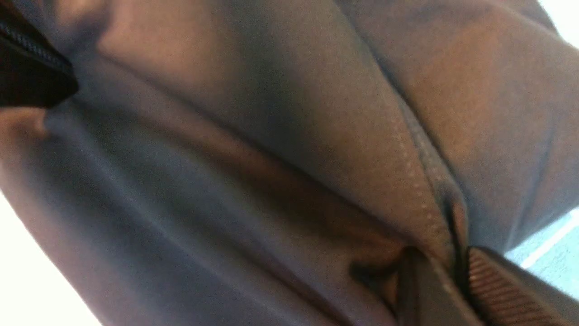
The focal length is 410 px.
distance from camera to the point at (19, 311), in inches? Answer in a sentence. Looking through the camera, the point at (19, 311) is about 8.9 in away.
